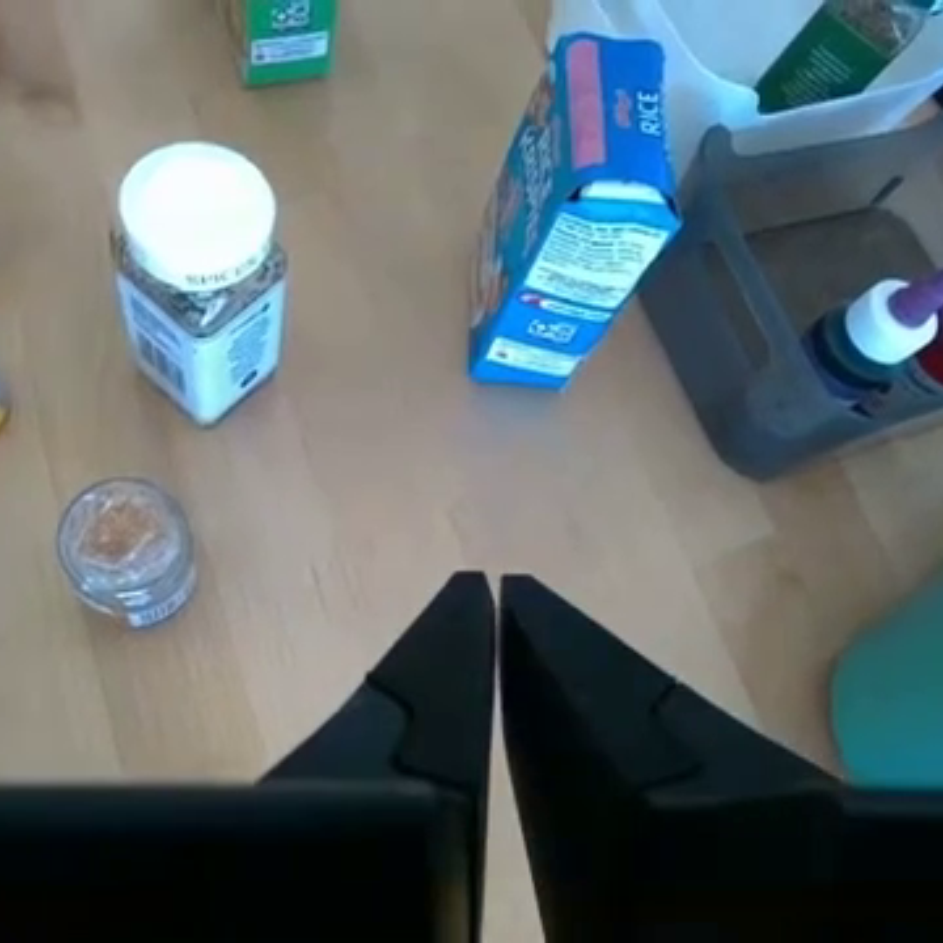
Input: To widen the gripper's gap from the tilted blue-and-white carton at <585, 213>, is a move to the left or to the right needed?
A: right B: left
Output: B
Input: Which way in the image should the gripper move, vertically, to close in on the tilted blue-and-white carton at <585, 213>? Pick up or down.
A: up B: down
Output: A
